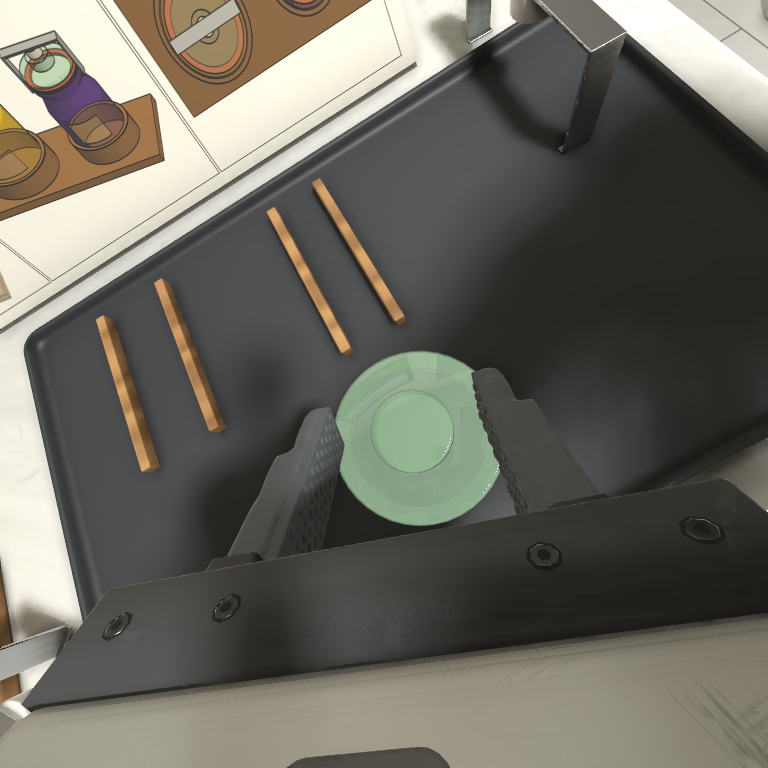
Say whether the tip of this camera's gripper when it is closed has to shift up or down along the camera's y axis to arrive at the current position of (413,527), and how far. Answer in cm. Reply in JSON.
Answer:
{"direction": "down", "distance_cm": 5.6}

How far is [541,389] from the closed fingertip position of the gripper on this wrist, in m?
0.071

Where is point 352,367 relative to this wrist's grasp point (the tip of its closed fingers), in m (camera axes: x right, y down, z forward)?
(-0.025, -0.019, 0.047)

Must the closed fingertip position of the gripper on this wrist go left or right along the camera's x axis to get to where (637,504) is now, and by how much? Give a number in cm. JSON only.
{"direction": "right", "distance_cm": 3.0}

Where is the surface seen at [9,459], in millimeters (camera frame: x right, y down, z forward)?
(-237, 48, 237)

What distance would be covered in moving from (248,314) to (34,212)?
0.144 meters

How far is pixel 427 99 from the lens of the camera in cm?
22.8

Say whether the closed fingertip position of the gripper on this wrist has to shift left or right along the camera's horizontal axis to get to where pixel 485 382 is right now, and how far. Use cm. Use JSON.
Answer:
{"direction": "right", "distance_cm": 2.8}

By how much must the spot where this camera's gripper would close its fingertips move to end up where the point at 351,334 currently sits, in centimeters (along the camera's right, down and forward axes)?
(-2.6, -3.8, 5.1)

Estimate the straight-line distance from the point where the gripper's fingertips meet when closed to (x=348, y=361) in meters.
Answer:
0.060

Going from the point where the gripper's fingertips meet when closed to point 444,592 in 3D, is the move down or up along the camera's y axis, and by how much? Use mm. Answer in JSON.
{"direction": "down", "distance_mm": 19}

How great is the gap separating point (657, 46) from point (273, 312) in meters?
0.261

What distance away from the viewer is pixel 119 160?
222 millimetres

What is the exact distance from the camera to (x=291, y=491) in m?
0.107

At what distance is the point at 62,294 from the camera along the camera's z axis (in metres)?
0.260

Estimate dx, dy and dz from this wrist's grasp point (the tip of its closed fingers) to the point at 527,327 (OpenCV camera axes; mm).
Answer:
(62, -38, 33)

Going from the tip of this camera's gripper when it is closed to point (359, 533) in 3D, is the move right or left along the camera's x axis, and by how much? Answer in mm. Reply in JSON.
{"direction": "left", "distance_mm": 20}

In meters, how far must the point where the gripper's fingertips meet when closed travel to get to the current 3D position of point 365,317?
0.072

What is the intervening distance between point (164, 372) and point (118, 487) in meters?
0.069

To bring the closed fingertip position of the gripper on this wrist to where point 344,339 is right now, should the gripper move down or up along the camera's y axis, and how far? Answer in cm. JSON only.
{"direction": "up", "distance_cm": 3.4}
